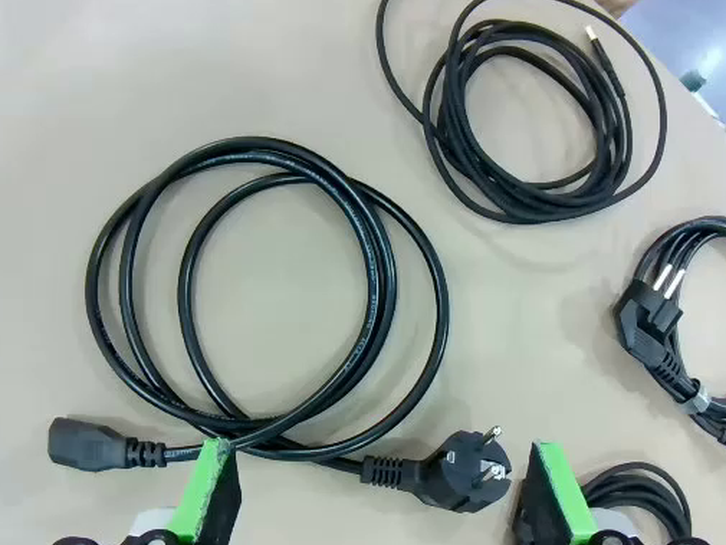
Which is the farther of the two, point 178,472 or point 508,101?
point 508,101

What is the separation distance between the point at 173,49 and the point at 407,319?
204 mm

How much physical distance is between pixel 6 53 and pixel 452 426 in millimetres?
349

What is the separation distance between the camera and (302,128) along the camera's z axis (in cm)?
27.3

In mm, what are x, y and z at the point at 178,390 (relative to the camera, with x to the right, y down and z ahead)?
(-90, 56, 237)

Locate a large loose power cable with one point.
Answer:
(266, 299)

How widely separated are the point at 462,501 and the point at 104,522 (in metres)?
0.177

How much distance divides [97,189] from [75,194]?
1.3 cm

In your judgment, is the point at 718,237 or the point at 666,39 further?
the point at 666,39

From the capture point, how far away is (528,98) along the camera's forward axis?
30.1 cm

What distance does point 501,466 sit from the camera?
0.716 ft

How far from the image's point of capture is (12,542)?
0.669ft

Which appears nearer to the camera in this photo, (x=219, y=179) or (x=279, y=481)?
(x=279, y=481)

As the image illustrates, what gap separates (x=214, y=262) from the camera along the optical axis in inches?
9.90

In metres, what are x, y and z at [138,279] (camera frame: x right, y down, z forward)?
(-0.112, 0.002, 0.244)

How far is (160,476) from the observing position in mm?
227

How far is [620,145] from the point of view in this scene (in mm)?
298

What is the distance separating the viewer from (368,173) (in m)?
0.273

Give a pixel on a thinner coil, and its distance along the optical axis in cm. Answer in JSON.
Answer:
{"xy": [539, 112], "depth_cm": 30.0}
